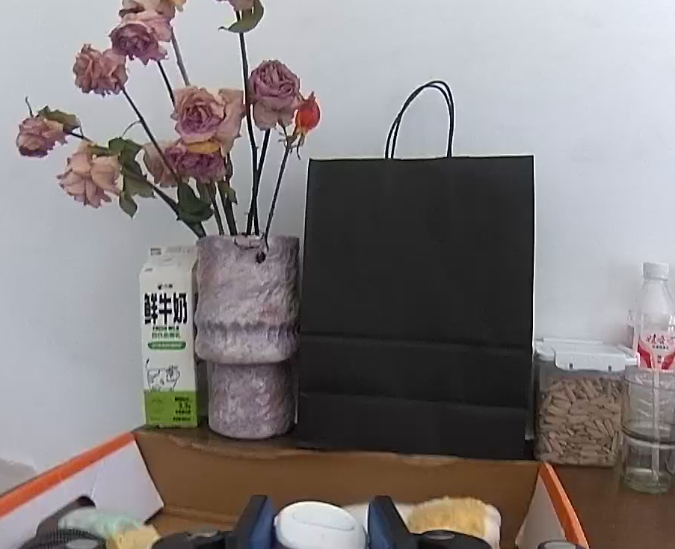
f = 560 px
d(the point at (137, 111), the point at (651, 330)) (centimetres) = 76.4
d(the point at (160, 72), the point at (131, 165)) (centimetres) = 22.7
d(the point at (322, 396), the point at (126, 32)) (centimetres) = 44.5
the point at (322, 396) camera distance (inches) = 23.9
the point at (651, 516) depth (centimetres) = 40.6
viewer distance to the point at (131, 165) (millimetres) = 638
